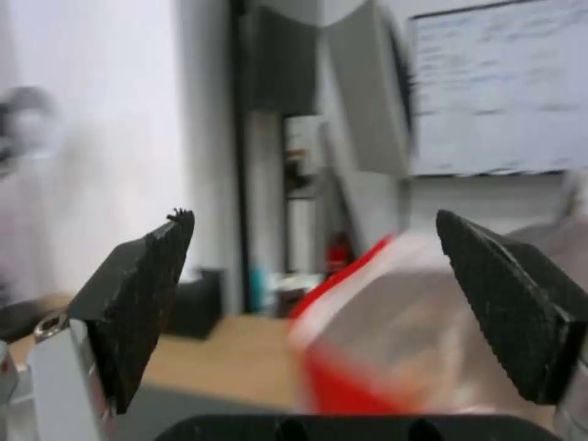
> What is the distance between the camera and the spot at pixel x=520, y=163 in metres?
2.442
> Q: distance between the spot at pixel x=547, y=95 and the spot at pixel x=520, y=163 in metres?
0.419
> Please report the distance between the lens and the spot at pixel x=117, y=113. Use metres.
0.764
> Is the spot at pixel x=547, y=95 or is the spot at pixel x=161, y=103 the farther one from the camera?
spot at pixel x=547, y=95
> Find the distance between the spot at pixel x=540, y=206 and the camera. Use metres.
2.578
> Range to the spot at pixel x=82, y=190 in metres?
0.824
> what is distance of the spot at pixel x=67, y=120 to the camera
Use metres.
0.793
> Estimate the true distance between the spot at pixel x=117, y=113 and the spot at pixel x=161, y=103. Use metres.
0.130
